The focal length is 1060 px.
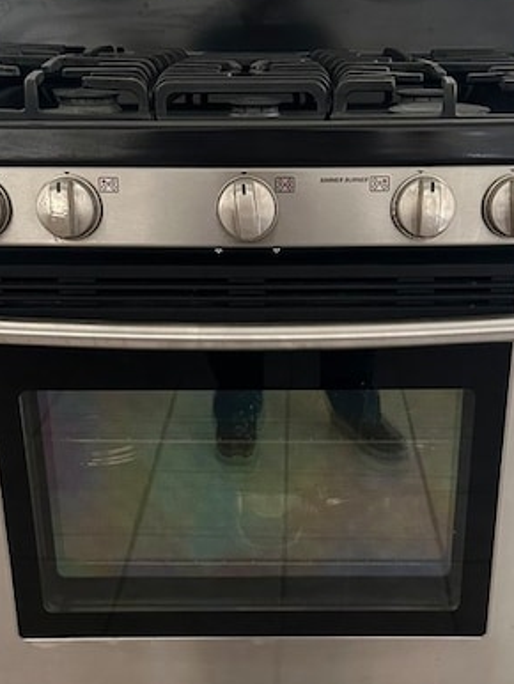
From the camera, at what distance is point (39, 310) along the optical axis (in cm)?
108

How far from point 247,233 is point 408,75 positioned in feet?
0.98

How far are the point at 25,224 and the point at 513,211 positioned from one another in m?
0.47

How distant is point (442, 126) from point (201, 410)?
1.22 ft

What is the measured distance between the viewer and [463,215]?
1.04m

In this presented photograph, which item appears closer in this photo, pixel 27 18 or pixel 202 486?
pixel 202 486

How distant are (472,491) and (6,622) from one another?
55 centimetres

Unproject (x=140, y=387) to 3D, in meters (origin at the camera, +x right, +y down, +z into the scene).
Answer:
(-0.12, 0.05, 1.11)

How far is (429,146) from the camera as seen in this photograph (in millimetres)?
1025

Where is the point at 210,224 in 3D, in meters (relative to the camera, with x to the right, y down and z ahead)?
(-0.04, -0.11, 1.04)

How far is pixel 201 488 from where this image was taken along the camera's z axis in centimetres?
117

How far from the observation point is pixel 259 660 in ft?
3.96

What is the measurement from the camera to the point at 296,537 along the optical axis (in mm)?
1185

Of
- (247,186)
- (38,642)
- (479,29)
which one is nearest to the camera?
(247,186)

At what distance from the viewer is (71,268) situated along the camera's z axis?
107cm

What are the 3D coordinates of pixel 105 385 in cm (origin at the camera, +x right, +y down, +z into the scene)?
(-16, 5, 110)

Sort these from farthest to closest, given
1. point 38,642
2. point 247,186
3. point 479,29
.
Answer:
point 479,29, point 38,642, point 247,186

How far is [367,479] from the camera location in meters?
1.16

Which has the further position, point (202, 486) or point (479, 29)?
point (479, 29)

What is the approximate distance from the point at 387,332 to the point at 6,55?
66 cm

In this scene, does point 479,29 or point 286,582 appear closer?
point 286,582

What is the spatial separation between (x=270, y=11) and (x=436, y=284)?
62 centimetres

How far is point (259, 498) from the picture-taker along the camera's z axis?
3.84 feet
